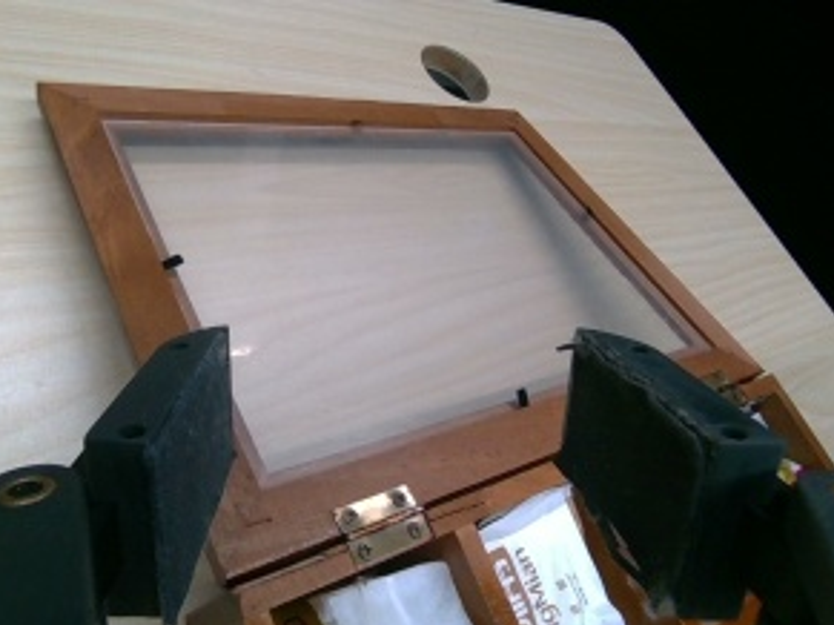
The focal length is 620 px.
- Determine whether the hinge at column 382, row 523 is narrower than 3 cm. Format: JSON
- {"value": true}
